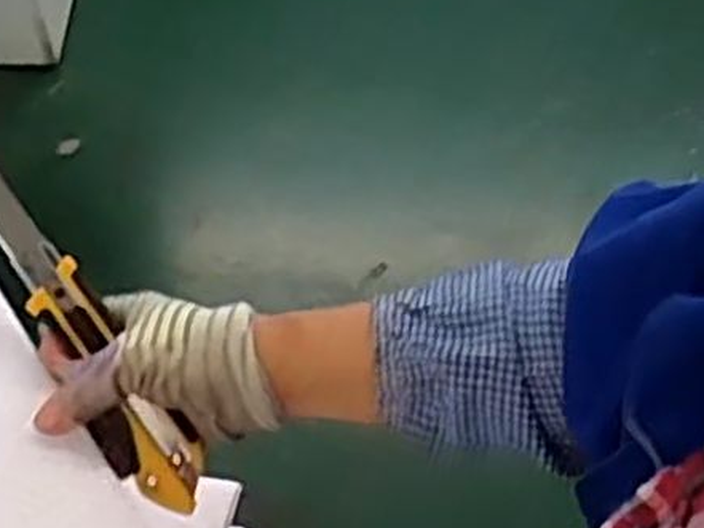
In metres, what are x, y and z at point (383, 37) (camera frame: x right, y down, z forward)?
(0.064, -0.458, 2.189)

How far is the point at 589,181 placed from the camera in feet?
6.968

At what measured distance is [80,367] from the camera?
0.531 meters

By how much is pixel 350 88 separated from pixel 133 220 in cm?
48.7

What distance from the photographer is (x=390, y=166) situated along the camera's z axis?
6.759 feet

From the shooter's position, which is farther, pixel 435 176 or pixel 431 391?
pixel 435 176

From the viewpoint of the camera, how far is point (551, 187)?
2.121 m

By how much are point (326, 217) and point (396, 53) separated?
0.397 m

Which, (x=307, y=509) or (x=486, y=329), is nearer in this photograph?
(x=486, y=329)

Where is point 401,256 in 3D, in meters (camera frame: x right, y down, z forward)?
(0.096, -0.016, 2.103)

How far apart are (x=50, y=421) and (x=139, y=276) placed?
4.981ft

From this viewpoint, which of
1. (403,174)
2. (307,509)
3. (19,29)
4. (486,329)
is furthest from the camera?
(403,174)

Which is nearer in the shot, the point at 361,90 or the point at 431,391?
the point at 431,391

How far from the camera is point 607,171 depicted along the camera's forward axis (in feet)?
6.941

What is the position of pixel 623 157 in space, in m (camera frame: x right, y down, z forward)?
(0.532, -0.210, 2.112)

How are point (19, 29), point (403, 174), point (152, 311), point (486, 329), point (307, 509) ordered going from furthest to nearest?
point (403, 174), point (19, 29), point (307, 509), point (152, 311), point (486, 329)

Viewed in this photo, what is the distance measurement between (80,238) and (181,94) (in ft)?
1.055

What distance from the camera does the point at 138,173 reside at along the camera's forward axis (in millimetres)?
2012

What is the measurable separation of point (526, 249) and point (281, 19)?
2.195 ft

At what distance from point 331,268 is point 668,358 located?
1.770m

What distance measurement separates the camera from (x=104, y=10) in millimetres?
2038

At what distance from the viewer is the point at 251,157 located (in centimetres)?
204.4

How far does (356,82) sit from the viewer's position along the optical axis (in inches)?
84.16
